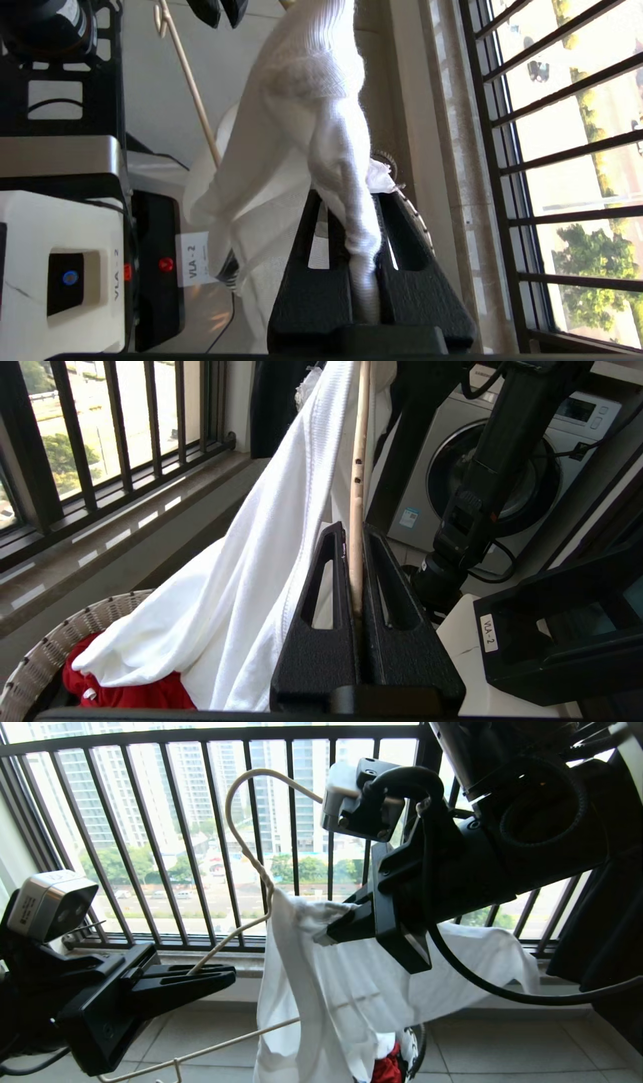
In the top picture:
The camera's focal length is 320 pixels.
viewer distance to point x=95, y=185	37cm
